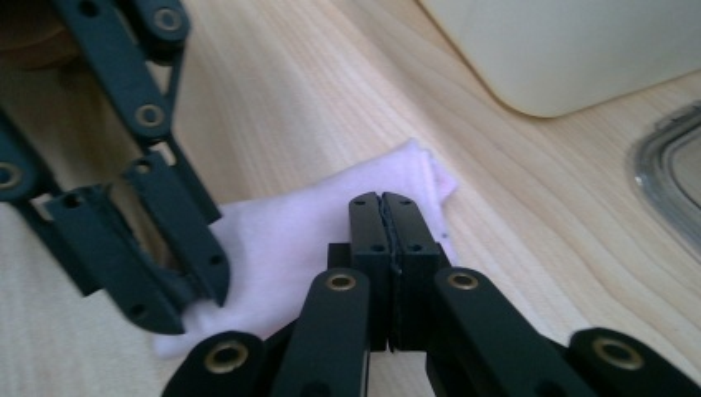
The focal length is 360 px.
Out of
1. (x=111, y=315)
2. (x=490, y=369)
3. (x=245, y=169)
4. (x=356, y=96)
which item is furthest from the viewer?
(x=356, y=96)

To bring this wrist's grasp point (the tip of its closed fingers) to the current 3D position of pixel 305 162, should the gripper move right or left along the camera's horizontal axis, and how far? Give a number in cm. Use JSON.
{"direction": "left", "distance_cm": 2.7}

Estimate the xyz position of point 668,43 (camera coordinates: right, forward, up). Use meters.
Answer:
(0.129, 0.145, 0.062)

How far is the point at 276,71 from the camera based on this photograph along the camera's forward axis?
0.541 feet

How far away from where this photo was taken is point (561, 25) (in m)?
0.13

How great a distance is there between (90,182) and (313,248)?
92 millimetres

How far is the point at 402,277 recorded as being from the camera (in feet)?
0.22

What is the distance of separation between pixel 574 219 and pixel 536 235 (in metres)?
0.02

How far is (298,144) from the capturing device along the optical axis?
147 mm

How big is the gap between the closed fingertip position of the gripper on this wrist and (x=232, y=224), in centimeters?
4.6

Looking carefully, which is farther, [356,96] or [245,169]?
[356,96]

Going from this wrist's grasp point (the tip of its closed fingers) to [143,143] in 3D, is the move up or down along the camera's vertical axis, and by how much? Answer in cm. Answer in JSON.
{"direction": "up", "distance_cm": 2.0}

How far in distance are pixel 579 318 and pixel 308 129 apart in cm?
12.4

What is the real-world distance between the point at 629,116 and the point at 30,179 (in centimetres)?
23.4

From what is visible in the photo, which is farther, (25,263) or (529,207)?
(529,207)

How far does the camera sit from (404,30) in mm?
190

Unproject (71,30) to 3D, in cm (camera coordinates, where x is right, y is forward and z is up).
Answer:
(-5.8, 7.5, 3.5)

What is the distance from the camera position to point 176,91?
0.298ft

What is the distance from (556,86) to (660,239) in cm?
7.5

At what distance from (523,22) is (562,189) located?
0.231ft

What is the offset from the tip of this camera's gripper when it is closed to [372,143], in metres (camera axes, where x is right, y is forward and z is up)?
(0.001, 0.040, 0.030)

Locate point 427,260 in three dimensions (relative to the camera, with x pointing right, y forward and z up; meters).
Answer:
(0.014, 0.067, -0.012)

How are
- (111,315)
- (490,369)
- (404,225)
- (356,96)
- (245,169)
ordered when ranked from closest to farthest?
(490,369) → (404,225) → (111,315) → (245,169) → (356,96)

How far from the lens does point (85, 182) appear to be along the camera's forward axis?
128mm

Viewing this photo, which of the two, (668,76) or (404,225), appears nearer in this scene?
(404,225)

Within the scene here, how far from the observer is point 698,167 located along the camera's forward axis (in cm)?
16.4

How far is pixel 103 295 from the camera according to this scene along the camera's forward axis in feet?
0.36
